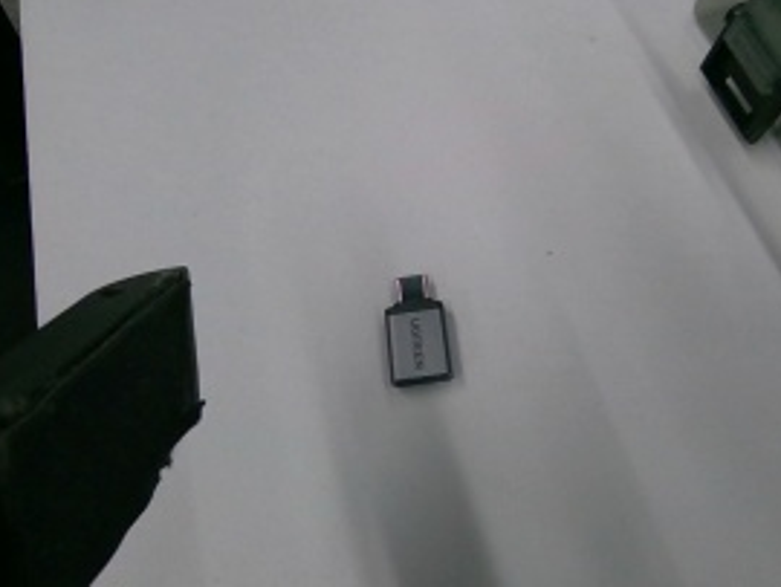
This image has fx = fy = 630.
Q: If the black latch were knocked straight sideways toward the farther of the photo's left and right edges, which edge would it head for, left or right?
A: left
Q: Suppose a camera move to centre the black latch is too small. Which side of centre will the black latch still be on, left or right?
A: right
